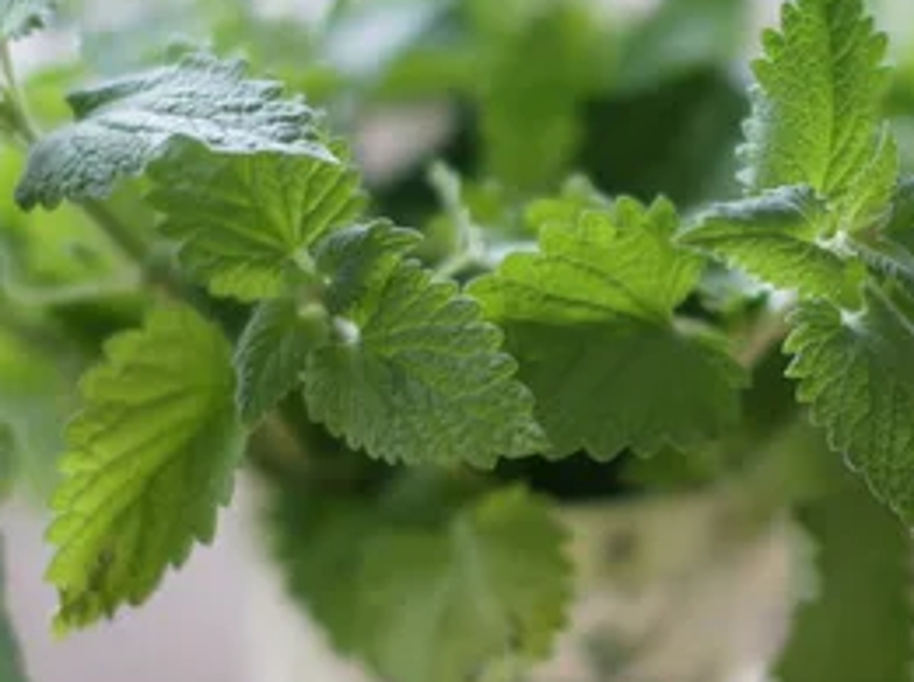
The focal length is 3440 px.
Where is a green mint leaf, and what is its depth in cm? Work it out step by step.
Location: (141, 463)
Opposite edges: (78, 627), (194, 313)
Size in the image = √((194 - 78)² + (627 - 313)²) = 335 px
True size ≈ 5.3 cm
Distance from the camera = focal length · true size / size in the image = 3440 · 5.3 / 335 = 54.4 cm
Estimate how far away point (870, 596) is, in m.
0.594
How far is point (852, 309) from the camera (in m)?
0.533
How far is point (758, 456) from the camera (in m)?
0.623
